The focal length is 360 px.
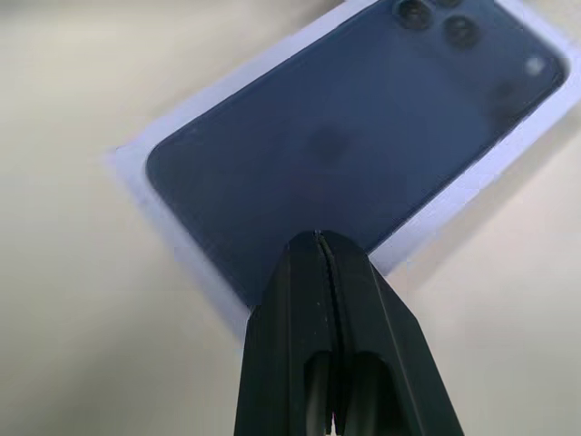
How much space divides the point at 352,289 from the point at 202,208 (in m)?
0.05

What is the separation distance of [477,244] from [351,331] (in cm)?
8.5

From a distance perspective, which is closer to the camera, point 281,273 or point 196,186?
point 281,273

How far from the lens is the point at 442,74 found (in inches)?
4.73

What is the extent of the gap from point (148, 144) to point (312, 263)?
65mm

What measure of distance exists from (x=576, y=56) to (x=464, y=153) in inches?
2.35

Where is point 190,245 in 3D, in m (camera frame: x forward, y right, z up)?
(0.100, -0.027, -0.008)

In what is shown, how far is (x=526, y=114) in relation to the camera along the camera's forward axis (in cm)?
11.8

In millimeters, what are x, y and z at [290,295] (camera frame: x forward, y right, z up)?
(66, 1, -14)

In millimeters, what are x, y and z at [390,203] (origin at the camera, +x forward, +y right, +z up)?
(105, 31, 4)

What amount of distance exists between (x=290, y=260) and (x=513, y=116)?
3.77 inches

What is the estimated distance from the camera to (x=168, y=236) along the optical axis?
0.10 meters

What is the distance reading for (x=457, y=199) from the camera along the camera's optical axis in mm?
108

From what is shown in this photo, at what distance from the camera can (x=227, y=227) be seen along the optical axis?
10.0 cm

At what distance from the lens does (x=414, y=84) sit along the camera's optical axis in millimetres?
119

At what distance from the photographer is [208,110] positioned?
0.367ft

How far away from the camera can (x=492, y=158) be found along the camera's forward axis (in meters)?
0.12

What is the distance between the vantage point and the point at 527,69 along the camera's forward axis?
0.399ft

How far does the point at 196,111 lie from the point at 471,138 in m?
0.09

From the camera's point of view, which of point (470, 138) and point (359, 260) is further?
point (470, 138)

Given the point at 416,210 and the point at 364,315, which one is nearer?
the point at 364,315
